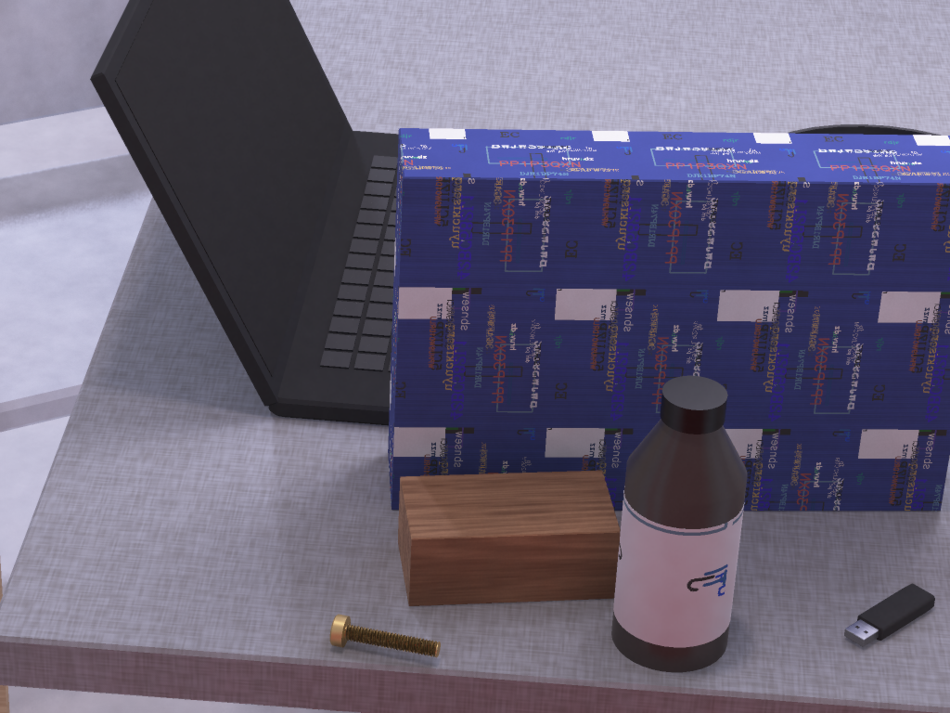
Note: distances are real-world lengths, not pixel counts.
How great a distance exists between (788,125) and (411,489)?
0.577m

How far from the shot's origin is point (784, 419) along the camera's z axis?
1.318 metres

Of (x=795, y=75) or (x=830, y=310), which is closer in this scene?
(x=830, y=310)

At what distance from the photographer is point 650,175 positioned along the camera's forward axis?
4.090 feet

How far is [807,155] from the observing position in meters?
1.273

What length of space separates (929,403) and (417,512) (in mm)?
272

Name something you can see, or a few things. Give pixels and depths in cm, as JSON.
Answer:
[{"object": "box", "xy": [669, 285], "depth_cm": 127.2}, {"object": "bottle", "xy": [680, 534], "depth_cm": 118.5}]

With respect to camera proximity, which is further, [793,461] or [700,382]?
[793,461]

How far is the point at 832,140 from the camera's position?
128.8 cm

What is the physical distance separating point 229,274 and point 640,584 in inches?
12.36

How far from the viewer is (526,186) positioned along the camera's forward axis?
1239 millimetres

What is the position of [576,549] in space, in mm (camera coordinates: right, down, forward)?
(50, 94, 1256)

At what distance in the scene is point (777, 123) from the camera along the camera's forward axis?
5.745 feet

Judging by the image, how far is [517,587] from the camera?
126.3cm

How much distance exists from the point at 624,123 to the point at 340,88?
19.7cm

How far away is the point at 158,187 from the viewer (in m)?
1.336

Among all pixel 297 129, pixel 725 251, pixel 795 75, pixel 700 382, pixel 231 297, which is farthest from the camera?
pixel 795 75

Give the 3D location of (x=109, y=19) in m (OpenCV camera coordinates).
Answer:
(-0.365, -0.338, 2.577)
